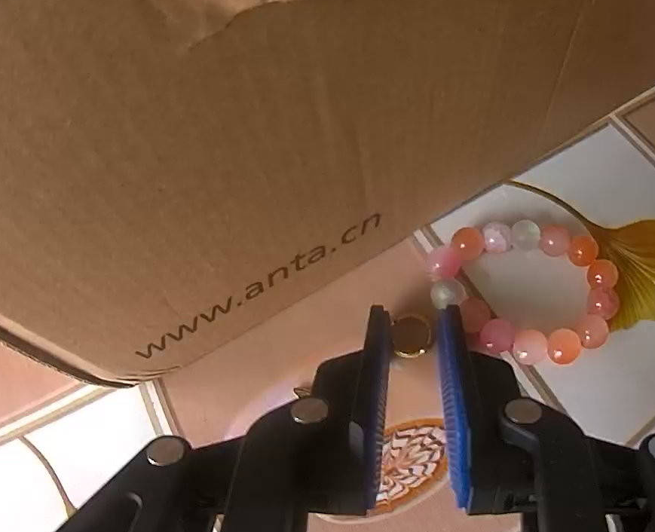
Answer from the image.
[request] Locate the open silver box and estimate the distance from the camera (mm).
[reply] This image doesn't seem to have an open silver box in it.
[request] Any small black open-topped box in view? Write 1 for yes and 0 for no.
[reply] 0
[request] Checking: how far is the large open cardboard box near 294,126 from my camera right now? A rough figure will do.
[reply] The z-distance from the camera to the large open cardboard box near 294,126 is 79 mm.
